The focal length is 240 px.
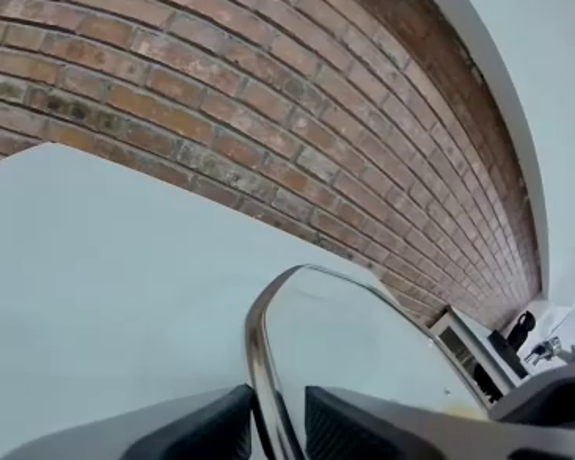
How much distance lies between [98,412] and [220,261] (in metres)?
0.222

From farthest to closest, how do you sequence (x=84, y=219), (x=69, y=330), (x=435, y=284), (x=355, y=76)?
1. (x=435, y=284)
2. (x=355, y=76)
3. (x=84, y=219)
4. (x=69, y=330)

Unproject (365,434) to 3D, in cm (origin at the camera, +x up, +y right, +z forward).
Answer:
(-6.2, 2.5, 5.5)

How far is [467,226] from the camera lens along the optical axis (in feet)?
2.984

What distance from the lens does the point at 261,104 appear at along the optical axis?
508 millimetres

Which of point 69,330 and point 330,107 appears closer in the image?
point 69,330

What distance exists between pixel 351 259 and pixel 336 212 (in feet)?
0.652

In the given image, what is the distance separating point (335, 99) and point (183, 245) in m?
0.491

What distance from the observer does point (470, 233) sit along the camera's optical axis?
3.086ft

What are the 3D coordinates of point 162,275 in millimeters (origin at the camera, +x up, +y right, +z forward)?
(-43, -125, 216)

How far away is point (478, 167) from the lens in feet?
2.535

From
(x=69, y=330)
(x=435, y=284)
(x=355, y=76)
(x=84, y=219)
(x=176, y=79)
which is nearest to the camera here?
(x=69, y=330)

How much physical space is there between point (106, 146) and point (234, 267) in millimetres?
431

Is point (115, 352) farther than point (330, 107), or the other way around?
point (330, 107)

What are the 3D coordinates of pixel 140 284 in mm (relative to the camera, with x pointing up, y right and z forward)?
(-47, -134, 189)

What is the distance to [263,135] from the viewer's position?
0.540 meters

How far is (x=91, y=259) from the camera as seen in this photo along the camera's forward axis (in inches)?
6.98

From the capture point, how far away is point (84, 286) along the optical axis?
5.92 inches

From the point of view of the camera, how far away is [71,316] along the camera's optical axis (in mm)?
123

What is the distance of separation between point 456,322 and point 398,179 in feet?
3.399

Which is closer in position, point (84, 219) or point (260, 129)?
point (84, 219)

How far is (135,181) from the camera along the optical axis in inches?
14.10

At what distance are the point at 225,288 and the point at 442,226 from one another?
0.917 metres
